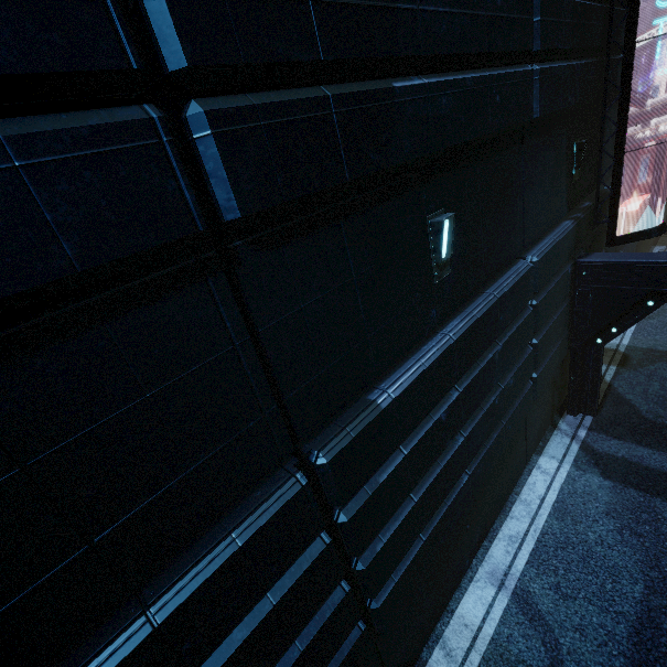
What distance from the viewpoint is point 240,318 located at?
9.67ft

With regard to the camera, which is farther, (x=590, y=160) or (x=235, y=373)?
(x=590, y=160)

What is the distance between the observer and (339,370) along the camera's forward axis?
387cm

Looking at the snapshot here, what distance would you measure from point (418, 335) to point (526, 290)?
3348mm

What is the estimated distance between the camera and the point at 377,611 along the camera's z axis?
4.89 metres

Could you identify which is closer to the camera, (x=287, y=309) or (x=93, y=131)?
(x=93, y=131)

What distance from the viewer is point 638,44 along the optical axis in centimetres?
953

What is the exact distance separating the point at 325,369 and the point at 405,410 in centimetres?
141

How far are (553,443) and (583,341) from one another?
302 cm

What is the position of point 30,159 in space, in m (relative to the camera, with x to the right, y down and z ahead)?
(-1.52, -0.87, 1.78)

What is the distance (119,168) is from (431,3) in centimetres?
368

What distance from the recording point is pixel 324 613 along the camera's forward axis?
409 centimetres

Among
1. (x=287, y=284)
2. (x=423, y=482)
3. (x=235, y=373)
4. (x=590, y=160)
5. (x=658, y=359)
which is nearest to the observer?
(x=235, y=373)

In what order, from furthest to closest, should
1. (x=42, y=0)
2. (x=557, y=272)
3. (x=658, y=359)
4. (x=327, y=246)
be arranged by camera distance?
1. (x=658, y=359)
2. (x=557, y=272)
3. (x=327, y=246)
4. (x=42, y=0)

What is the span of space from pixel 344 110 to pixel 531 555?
923 cm

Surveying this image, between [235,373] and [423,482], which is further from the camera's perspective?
[423,482]

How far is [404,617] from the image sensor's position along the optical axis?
590 centimetres

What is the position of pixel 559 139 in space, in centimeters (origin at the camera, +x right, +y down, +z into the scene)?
(469, -402, 734)

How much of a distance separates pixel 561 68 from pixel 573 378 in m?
7.69

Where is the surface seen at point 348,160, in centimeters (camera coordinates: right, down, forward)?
(14, -157, 321)

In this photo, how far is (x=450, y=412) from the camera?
5.41 metres

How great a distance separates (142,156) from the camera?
6.90 ft

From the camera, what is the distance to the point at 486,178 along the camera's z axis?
5.47 meters
